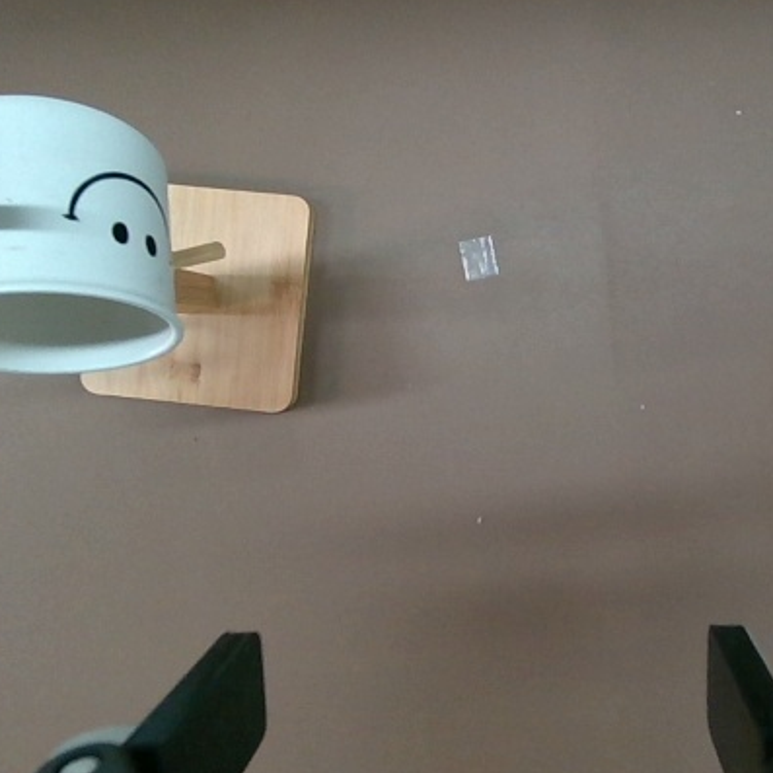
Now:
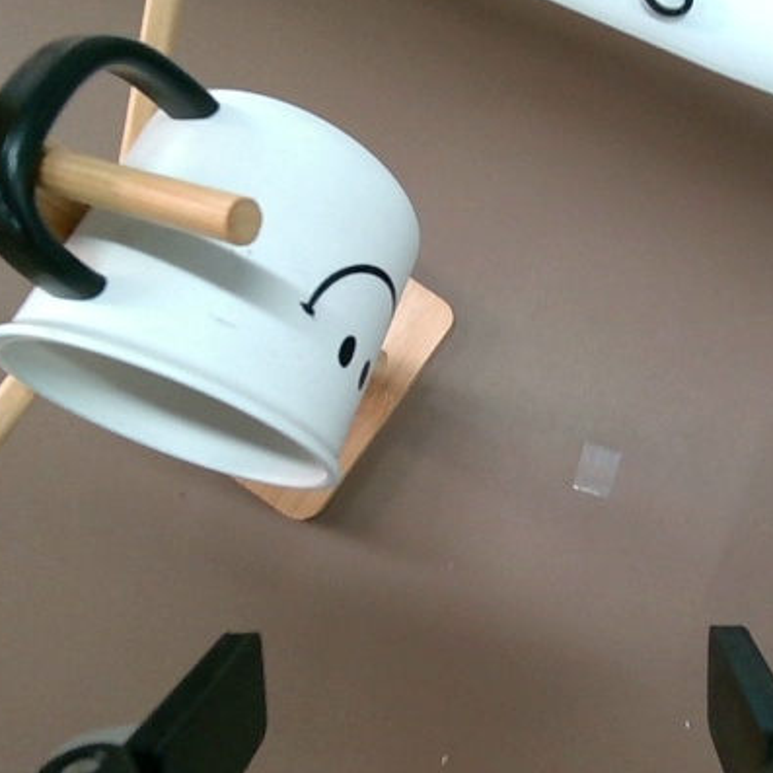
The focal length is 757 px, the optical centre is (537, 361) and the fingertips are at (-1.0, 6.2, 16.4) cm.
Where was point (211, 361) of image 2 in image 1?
[21, 273]
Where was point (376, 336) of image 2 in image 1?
[145, 217]
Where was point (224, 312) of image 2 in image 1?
[13, 242]
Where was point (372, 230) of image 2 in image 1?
[94, 150]
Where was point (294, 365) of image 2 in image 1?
[82, 253]
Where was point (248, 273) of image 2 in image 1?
[14, 213]
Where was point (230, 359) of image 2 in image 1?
[33, 266]
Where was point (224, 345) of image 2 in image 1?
[25, 260]
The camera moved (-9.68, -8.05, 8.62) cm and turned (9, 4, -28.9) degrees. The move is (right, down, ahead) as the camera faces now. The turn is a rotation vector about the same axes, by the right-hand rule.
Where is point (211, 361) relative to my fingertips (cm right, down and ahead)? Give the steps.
Match in image 1: (21, 273)
Lens distortion: small
Corrected for the turn = (21, 273) rotated by (-9, -4, 28.9) degrees = (42, 131)
Parallax in y = 131 - 361 = -230 px
Pixels from centre = 131 - 361 = -230 px
Depth = (focal length * move down - pixels from centre * move ahead) / parallax = (757 * (-8.05) - (-230) * 8.62) / (-230) = (-6093.85 - (-1982.6)) / (-230) = -4111.25 / (-230) = 17.9 cm
Right of the camera = (x - centre x) * depth / focal length = (211 - 537) * 17.9 / 757 = -7.7 cm
Down from the camera = (y - centre y) * depth / focal length = (361 - 361) * 17.9 / 757 = 0.0 cm
Offset = (right, down, depth) - fingertips = (-7.7, 0.0, 17.9) - (-1.0, 6.2, 16.4) = (-6.7, -6.2, 1.5) cm
If I closed now, would that point be between the fingertips? no
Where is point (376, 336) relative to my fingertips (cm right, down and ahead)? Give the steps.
Match in image 1: (145, 217)
Lens distortion: small
Corrected for the turn = (145, 217) rotated by (-9, -4, 28.9) degrees = (184, 147)
Parallax in x = 184 - 376 = -192 px
Pixels from centre = 184 - 537 = -353 px
Depth = (focal length * move right - pixels from centre * move ahead) / parallax = (757 * (-9.68) - (-353) * 8.62) / (-192) = (-7327.76 - (-3042.86)) / (-192) = -4284.9 / (-192) = 22.3 cm
Right of the camera = (x - centre x) * depth / focal length = (376 - 537) * 22.3 / 757 = -4.7 cm
Down from the camera = (y - centre y) * depth / focal length = (336 - 361) * 22.3 / 757 = -0.7 cm
Offset = (right, down, depth) - fingertips = (-4.7, -0.7, 22.3) - (-1.0, 6.2, 16.4) = (-3.7, -6.9, 5.9) cm
If I closed now, would that point be between the fingertips? no
